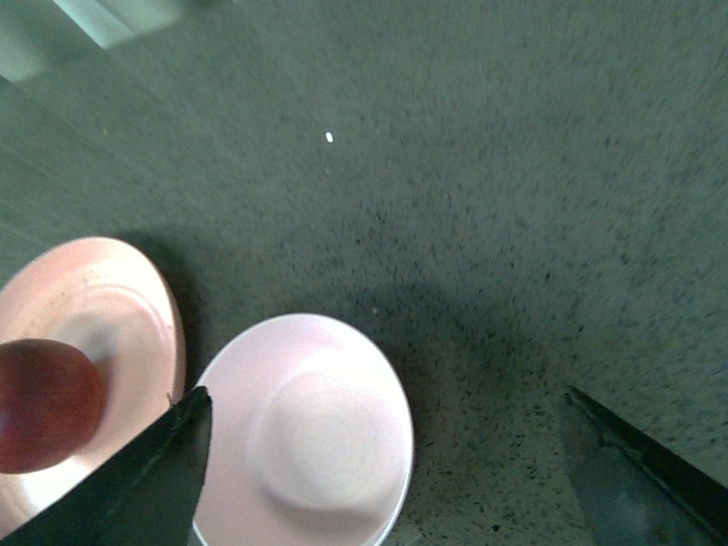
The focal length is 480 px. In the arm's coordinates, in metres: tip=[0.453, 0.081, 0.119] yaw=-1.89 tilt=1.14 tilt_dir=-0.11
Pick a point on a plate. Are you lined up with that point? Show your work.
Plate: at (93, 293)
Spot straight below the gripper: (497, 507)
Offset right in the image ≈ -0.282 m
Offset up in the image ≈ 0.166 m
Image right, in the arm's axes = (cos(yaw), sin(yaw)) = (cos(-1.89), sin(-1.89)) = (-0.314, -0.949)
Image up, in the arm's axes = (-sin(yaw), cos(yaw)) = (0.949, -0.314)
Move = offset right · image right + offset up · image up = -0.282 · (-0.314, -0.949) + 0.166 · (0.949, -0.314) = (0.246, 0.215) m
New position = tip + move = (0.453, 0.081) + (0.246, 0.215) = (0.699, 0.296) m
Distance to move = √(0.246² + 0.215²) = 0.327 m
Lined up (within 0.02 m)? 0.327 ≥ 0.02, so no
